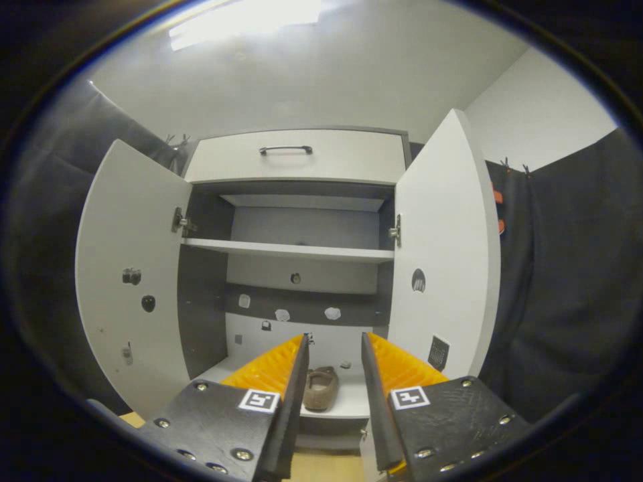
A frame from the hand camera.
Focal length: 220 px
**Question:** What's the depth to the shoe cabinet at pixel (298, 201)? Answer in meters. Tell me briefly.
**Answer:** 0.59 m from the camera.

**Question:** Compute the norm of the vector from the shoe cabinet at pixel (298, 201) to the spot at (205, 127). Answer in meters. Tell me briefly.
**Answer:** Roughly 1.97 m in a straight line.

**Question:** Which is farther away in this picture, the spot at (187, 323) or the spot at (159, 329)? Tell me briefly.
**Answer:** Farther: the spot at (187, 323)

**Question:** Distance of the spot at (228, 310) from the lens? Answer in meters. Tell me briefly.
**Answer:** 0.66 m.

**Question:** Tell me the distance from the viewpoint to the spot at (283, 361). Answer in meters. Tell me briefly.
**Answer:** That's 0.10 m.

